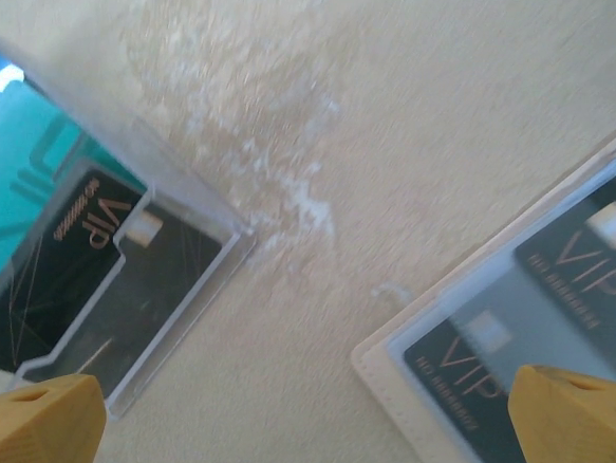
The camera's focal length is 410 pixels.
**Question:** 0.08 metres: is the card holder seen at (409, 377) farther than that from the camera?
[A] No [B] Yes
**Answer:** [B]

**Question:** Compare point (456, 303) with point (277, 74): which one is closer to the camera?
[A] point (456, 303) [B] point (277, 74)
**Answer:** [A]

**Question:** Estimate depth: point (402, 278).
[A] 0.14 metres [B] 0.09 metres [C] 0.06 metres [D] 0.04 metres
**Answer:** [A]

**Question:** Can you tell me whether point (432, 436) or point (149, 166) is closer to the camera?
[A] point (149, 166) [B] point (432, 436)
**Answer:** [B]

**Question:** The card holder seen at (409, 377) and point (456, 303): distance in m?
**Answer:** 0.03 metres

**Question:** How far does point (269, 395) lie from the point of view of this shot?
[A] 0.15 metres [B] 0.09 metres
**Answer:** [A]

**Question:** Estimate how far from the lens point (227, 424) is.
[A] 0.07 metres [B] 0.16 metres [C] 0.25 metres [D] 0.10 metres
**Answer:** [B]

